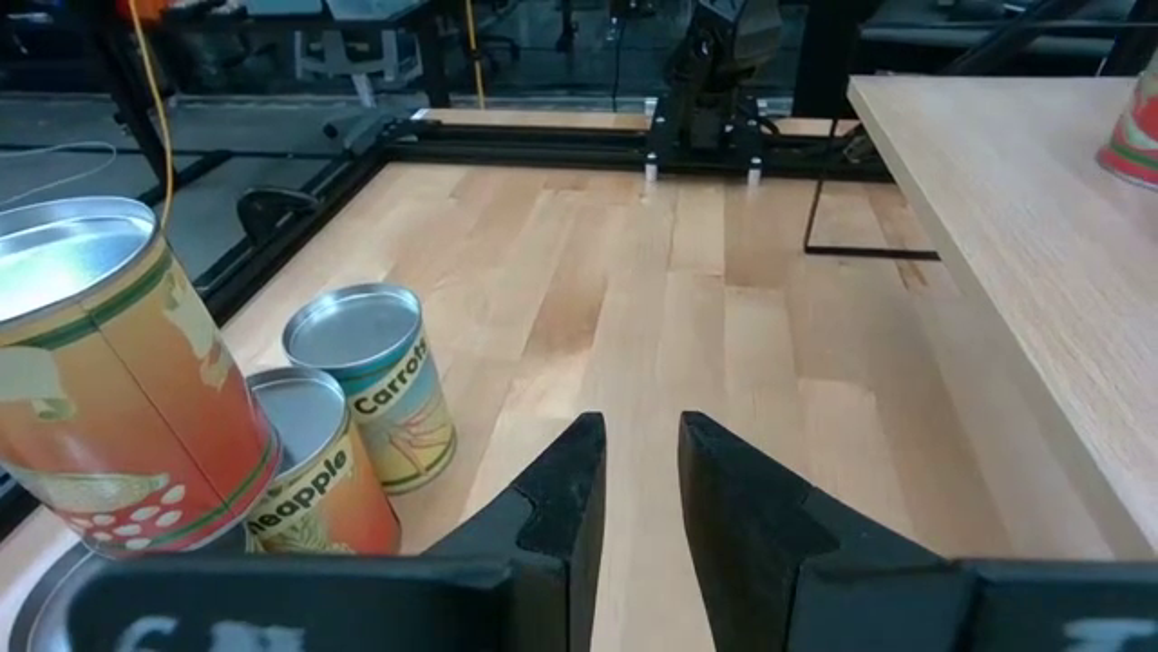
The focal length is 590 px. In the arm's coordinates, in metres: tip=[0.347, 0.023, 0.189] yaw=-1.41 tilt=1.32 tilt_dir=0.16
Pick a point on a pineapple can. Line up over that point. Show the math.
Pineapple can: at (322, 513)
Where the gripper would land: below the picture
Offset right in the picture ≈ -0.120 m
Offset up in the picture ≈ 0.075 m
Picture right, in the arm's axes = (cos(yaw), sin(yaw)) = (cos(-1.41), sin(-1.41)) = (0.160, -0.987)
Picture up, in the arm's axes = (-sin(yaw), cos(yaw)) = (0.987, 0.160)
Move = offset right × picture right + offset up × picture up = -0.120 × (0.160, -0.987) + 0.075 × (0.987, 0.160) = (0.055, 0.130) m
New position = tip + move = (0.347, 0.023) + (0.055, 0.130) = (0.402, 0.153) m
Distance to move = √(0.055² + 0.130²) = 0.141 m
Lined up to begin with (within 0.02 m)? 0.141 ≥ 0.02, so no
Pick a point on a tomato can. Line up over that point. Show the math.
Tomato can: at (138, 444)
Where the gripper would land: below the picture
Offset right in the picture ≈ -0.135 m
Offset up in the picture ≈ 0.035 m
Picture right, in the arm's axes = (cos(yaw), sin(yaw)) = (cos(-1.41), sin(-1.41)) = (0.160, -0.987)
Picture up, in the arm's axes = (-sin(yaw), cos(yaw)) = (0.987, 0.160)
Move = offset right × picture right + offset up × picture up = -0.135 × (0.160, -0.987) + 0.035 × (0.987, 0.160) = (0.013, 0.139) m
New position = tip + move = (0.347, 0.023) + (0.013, 0.139) = (0.360, 0.162) m
Distance to move = √(0.013² + 0.139²) = 0.140 m
Lined up to begin with (within 0.02 m)? 0.140 ≥ 0.02, so no
